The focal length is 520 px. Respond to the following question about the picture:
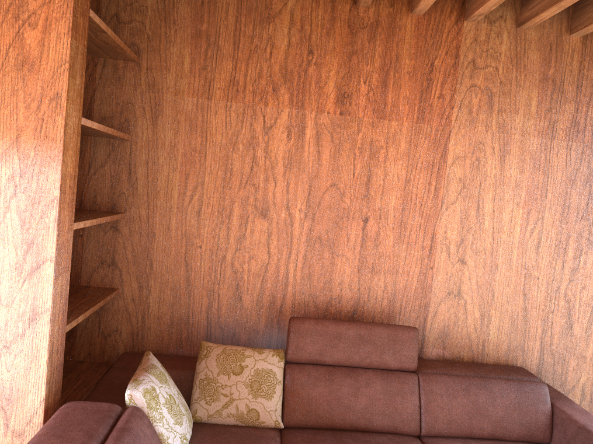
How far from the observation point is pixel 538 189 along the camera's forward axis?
2.68 meters

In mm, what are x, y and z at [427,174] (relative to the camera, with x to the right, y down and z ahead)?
(673, -245, 2643)

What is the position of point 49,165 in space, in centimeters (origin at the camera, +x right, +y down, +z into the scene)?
(-81, -18, 171)

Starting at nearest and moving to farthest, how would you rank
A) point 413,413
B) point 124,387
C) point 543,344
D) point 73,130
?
1. point 73,130
2. point 124,387
3. point 413,413
4. point 543,344

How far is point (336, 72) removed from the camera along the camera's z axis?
258cm

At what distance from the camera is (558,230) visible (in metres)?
2.71

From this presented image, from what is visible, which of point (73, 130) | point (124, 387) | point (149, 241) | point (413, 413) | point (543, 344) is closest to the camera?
point (73, 130)

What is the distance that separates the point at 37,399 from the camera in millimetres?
1760

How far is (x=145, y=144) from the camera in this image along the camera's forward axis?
2.55 m

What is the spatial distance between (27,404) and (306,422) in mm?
1122

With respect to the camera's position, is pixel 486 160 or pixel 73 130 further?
pixel 486 160

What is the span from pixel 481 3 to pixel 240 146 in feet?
4.32

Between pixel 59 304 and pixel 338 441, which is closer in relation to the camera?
pixel 59 304

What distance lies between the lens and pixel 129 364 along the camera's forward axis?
2416 mm

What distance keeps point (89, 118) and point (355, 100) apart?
1.30m

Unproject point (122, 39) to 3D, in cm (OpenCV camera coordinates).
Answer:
(-83, -87, 250)

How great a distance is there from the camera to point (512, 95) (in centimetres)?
264

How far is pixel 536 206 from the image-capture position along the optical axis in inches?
106

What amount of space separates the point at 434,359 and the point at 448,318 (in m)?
0.23

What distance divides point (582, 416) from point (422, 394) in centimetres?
72

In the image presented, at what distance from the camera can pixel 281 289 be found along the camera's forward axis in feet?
8.65

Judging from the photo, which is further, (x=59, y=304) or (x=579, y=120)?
(x=579, y=120)

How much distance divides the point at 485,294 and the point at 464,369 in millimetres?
416
